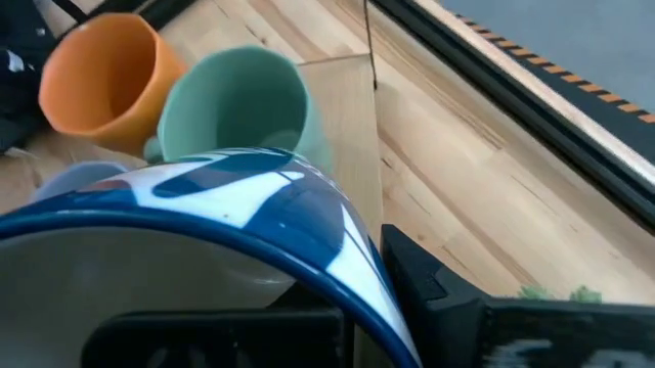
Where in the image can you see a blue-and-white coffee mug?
(235, 204)

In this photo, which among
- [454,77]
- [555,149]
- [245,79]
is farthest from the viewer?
[454,77]

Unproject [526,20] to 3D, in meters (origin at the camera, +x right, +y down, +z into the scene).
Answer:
(0.723, -0.611, 1.230)

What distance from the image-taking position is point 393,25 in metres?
0.34

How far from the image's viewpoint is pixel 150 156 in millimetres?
205

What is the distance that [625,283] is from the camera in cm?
24.0

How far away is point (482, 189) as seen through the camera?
278 millimetres

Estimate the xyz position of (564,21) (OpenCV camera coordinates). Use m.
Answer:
(0.844, -0.593, 1.199)

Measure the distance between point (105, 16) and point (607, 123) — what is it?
1.35 m

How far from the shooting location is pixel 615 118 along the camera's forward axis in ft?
3.49

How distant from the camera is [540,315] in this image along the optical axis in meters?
0.04

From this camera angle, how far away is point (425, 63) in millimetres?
319

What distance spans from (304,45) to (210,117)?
180 mm

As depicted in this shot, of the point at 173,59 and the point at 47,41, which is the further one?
the point at 47,41

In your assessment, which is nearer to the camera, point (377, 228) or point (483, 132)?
point (377, 228)

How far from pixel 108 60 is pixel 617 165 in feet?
1.26

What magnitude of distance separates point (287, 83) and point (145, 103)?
0.280 ft

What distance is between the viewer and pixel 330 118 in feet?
0.89
